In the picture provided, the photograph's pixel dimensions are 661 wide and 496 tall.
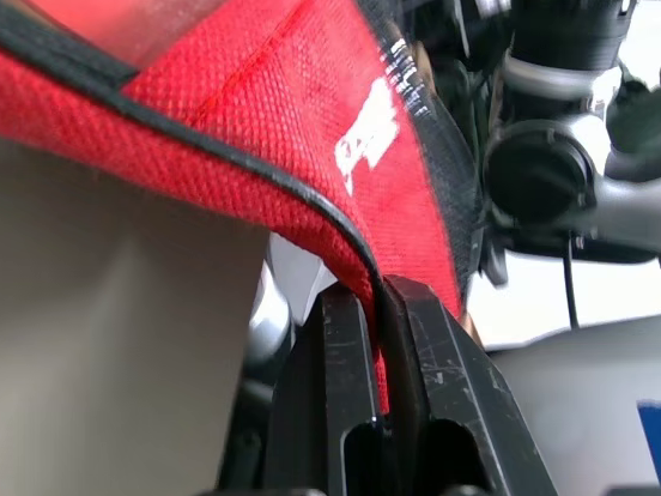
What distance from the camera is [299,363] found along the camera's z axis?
2.81 inches

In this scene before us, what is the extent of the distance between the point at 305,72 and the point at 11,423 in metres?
0.103

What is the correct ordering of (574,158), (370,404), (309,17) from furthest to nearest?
(574,158) > (309,17) > (370,404)

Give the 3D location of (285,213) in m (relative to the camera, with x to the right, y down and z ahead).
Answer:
(-0.008, -0.006, 0.079)

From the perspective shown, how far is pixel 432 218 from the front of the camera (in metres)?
0.150

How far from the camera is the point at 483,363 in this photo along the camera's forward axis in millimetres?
69

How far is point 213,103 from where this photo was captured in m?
0.072

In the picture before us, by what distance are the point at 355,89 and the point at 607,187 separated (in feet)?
0.597

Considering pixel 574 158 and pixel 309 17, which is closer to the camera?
pixel 309 17

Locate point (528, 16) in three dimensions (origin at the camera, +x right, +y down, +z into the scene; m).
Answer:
(0.103, -0.121, 0.244)

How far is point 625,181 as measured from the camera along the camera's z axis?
257 mm

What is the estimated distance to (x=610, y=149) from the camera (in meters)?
0.266

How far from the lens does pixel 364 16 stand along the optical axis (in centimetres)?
14.8

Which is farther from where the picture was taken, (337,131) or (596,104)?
(596,104)

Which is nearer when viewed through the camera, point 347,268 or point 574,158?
point 347,268

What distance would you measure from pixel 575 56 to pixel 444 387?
0.781 feet

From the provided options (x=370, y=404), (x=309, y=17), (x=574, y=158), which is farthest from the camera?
(x=574, y=158)

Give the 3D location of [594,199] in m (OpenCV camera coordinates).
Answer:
(0.139, -0.026, 0.249)

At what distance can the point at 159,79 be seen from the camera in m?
0.068

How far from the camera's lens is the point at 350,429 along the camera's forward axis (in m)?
0.061

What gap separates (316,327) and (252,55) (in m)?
0.050

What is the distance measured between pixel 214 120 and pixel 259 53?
2.3 centimetres

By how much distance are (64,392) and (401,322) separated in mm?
82
